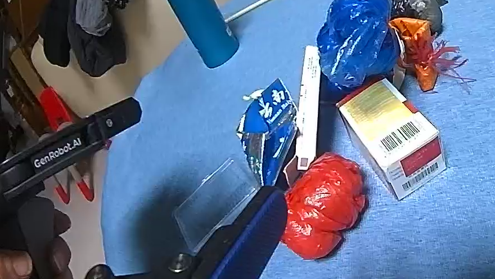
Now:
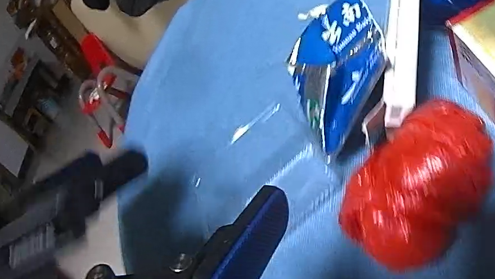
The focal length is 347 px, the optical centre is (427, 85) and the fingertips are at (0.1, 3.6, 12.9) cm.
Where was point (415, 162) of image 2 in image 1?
[312, 192]
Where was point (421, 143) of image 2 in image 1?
[316, 180]
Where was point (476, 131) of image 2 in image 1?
[350, 171]
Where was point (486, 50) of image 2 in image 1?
[356, 121]
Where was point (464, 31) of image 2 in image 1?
[345, 110]
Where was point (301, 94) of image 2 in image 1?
[247, 153]
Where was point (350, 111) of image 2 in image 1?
[278, 162]
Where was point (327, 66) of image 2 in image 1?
[263, 133]
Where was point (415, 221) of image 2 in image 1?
[314, 227]
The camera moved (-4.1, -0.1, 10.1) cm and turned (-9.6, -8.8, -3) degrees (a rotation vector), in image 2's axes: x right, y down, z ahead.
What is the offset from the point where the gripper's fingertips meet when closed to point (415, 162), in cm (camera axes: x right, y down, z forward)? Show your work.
Same point in image 1: (312, 192)
Lens distortion: too large to triangulate
Depth ≈ 14.2 cm
Right of the camera = (x - centre x) × depth / focal length = (415 - 427) × 14.2 / 347 = -0.5 cm
Down from the camera = (y - centre y) × depth / focal length = (162 - 85) × 14.2 / 347 = 3.2 cm
From the fingertips = (right, down, depth) - fingertips = (-0.5, 3.2, 14.2) - (0.1, 3.6, 12.9) = (-0.6, -0.4, 1.3) cm
If I closed now, would that point be between the fingertips? maybe
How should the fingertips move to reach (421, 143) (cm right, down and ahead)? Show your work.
Same point in image 1: (316, 180)
Lens distortion: too large to triangulate
Depth ≈ 14.7 cm
Right of the camera = (x - centre x) × depth / focal length = (421 - 427) × 14.7 / 347 = -0.3 cm
Down from the camera = (y - centre y) × depth / focal length = (143 - 85) × 14.7 / 347 = 2.5 cm
From the fingertips = (right, down, depth) - fingertips = (-0.3, 2.5, 14.7) - (0.1, 3.6, 12.9) = (-0.4, -1.1, 1.8) cm
If I closed now, would that point be between the fingertips? no
